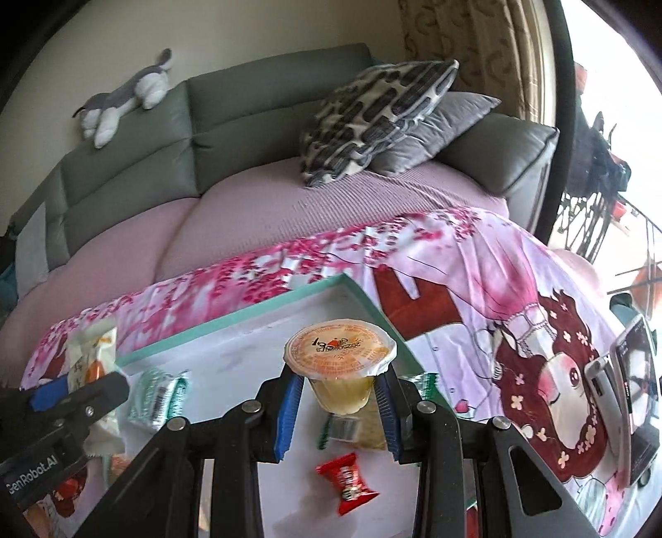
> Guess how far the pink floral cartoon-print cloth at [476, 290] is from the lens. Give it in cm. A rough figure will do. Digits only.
25
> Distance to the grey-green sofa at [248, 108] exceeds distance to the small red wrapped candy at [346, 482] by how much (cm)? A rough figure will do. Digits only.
59
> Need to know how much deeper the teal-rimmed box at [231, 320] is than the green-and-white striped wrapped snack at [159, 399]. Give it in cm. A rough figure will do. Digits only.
7
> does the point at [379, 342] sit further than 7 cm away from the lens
Yep.
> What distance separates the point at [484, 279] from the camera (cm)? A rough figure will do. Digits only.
26
